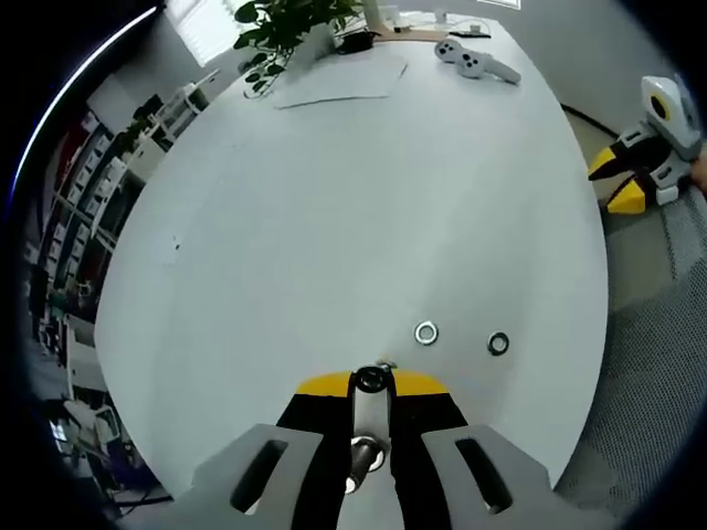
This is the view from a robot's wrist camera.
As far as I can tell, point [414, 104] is 29.0 cm from the camera.
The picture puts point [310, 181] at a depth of 26.9 cm.
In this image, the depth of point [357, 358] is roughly 18.5 cm.
